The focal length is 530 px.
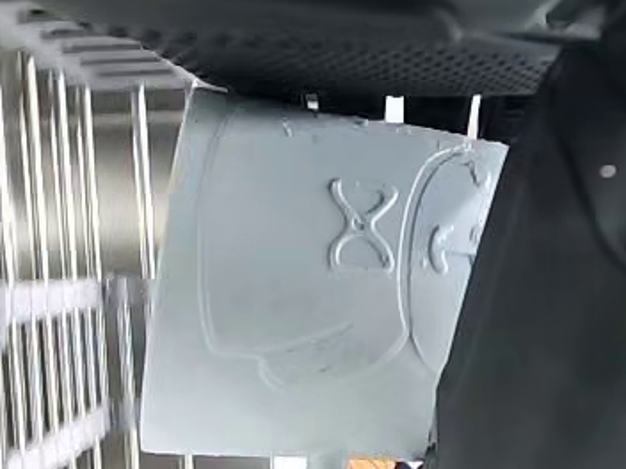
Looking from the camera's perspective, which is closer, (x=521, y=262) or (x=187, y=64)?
(x=521, y=262)

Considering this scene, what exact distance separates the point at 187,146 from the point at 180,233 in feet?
0.045

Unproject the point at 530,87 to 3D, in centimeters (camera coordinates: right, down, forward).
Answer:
(2.9, -2.0, 6.8)

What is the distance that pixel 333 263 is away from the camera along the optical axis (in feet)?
0.273

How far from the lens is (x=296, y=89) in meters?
0.085

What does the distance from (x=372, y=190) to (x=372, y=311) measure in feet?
0.064

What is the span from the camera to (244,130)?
89 millimetres

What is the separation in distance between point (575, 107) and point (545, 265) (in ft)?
0.047

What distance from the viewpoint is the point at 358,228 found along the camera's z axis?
0.277 feet

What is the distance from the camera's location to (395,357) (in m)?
0.082

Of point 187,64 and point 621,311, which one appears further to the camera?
point 187,64

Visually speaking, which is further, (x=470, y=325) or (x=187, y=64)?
(x=187, y=64)

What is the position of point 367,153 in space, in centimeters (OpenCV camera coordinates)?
(0.9, -1.3, 8.8)

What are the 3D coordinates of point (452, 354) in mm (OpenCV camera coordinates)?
(16, 14, 60)

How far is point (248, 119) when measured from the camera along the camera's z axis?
90 millimetres

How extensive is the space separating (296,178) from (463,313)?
0.039 metres

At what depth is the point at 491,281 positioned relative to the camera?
53 mm

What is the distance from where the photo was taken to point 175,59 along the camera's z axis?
7.7 cm

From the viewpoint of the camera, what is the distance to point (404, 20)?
0.168ft

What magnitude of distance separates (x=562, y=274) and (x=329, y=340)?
0.143 ft
